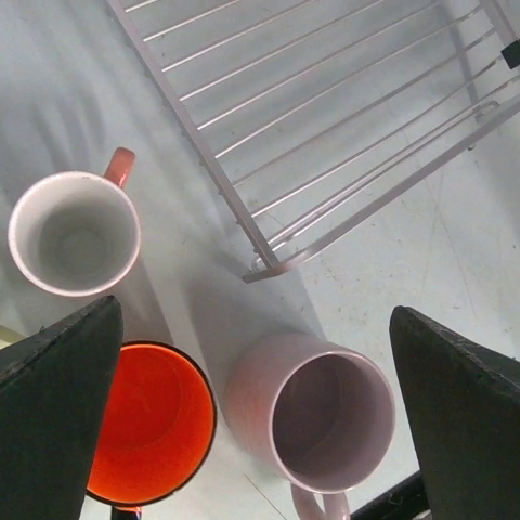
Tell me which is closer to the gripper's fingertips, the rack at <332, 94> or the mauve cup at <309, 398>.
the mauve cup
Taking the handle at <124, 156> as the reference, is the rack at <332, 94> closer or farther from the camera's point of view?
farther
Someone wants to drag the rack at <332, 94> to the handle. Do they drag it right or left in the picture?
left
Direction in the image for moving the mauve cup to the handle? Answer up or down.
up
